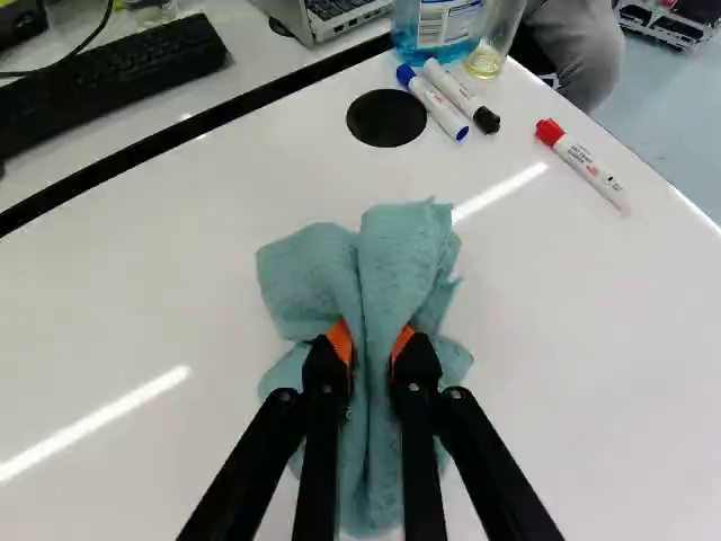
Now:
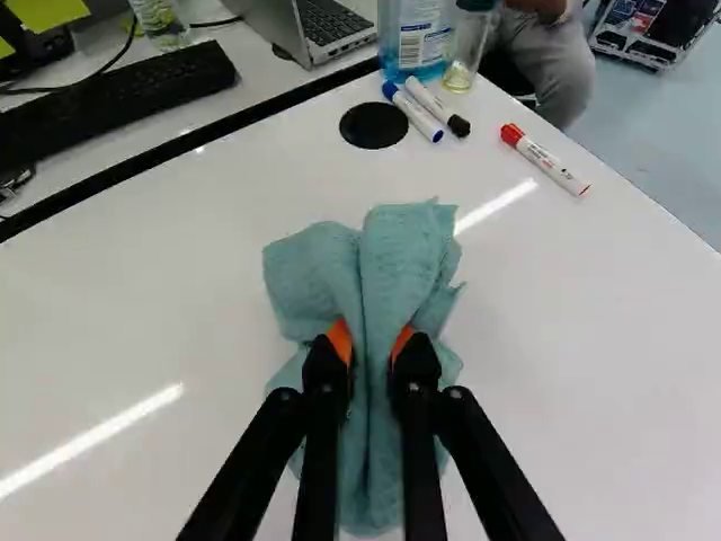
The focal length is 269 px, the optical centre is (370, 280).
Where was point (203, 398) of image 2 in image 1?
[193, 450]
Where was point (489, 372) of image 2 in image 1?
[520, 425]
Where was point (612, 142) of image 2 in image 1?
[632, 127]
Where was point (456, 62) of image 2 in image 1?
[484, 42]
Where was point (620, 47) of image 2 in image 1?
[644, 23]
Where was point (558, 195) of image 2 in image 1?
[601, 207]
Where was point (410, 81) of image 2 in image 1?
[430, 64]
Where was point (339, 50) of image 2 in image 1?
[346, 25]
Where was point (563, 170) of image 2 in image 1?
[610, 179]
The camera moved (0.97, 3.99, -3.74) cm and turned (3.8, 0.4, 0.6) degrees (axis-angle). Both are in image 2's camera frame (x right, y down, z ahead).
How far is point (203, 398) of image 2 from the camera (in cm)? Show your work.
Match in image 1: (193, 450)
Lens distortion: small
Corrected for the turn = (193, 450) rotated by (-3.8, -0.4, -0.6) degrees = (184, 479)
Shift in y = 479 - 398 = 81 px
Pixels from centre = 479 - 280 = 199 px
Depth = (focal length * move down - pixels from centre * move ahead) / shift = (269 * 3.99 - 199 * (-3.74)) / 81 = (1073.31 - (-744.26)) / 81 = 1817.57 / 81 = 22.4 cm
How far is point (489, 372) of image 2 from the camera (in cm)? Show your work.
Match in image 1: (520, 425)
Lens distortion: small
Corrected for the turn = (520, 425) rotated by (-3.8, -0.4, -0.6) degrees = (525, 447)
Shift in y = 447 - 372 = 75 px
Pixels from centre = 447 - 280 = 167 px
Depth = (focal length * move down - pixels from centre * move ahead) / shift = (269 * 3.99 - 167 * (-3.74)) / 75 = (1073.31 - (-624.58)) / 75 = 1697.89 / 75 = 22.6 cm
